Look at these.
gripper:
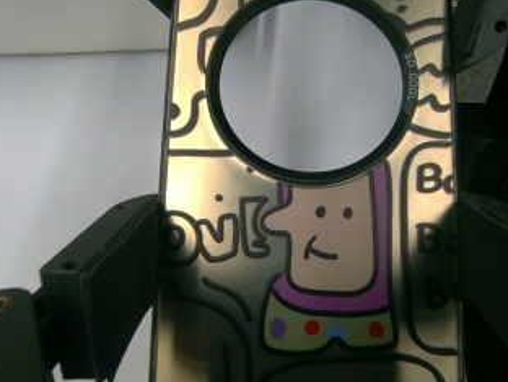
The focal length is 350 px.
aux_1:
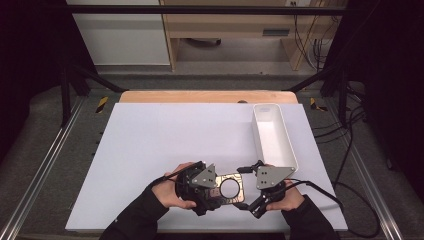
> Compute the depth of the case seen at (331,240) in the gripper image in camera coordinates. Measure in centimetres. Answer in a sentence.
That's 7.9 centimeters.
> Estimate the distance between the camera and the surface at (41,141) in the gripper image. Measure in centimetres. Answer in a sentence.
Its depth is about 23.6 centimeters.
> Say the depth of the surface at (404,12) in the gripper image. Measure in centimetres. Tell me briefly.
Looks like 8.5 centimeters.
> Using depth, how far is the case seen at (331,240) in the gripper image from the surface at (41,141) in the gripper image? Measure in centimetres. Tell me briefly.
Straight line: 22.7 centimeters.
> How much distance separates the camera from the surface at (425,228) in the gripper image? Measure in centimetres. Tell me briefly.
Approximately 7.8 centimeters.
